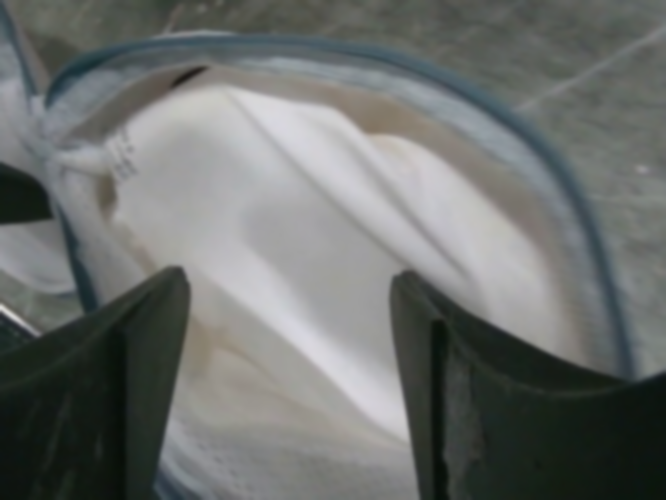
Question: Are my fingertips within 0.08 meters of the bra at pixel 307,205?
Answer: Yes.

